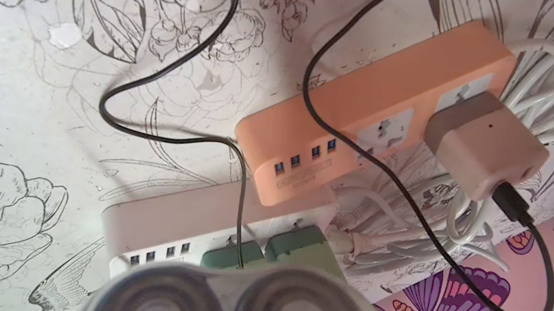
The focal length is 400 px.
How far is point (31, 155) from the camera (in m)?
0.195
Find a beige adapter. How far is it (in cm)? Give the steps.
Pixel: (481, 141)
Endpoints: (449, 171), (517, 117)
Size in the image = √((517 - 449)² + (171 - 117)²) = 87 px
True size ≈ 4.6 cm
Distance from the camera = focal length · true size / size in the image = 400 · 4.6 / 87 = 21.1 cm
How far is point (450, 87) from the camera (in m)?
0.223
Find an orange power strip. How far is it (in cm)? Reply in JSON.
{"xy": [377, 104], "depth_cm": 21.9}
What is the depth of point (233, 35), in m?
0.185
